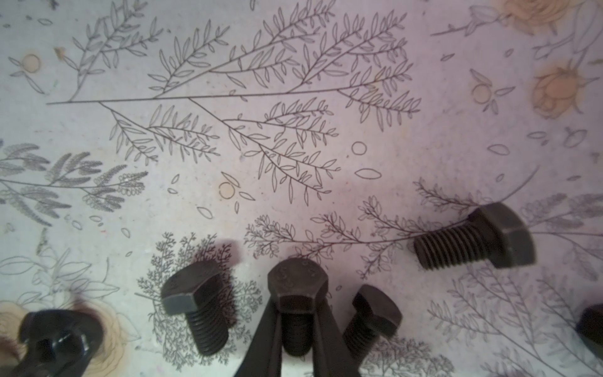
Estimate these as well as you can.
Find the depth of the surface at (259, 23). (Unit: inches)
3.7 inches
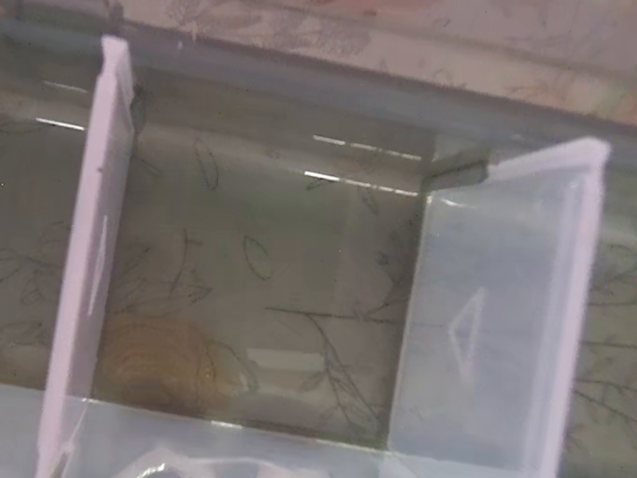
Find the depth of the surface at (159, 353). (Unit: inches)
5.4 inches
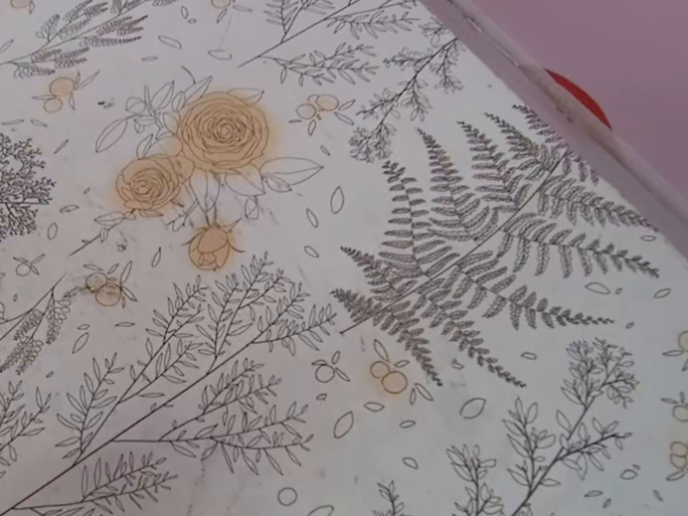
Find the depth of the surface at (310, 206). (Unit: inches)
11.3 inches
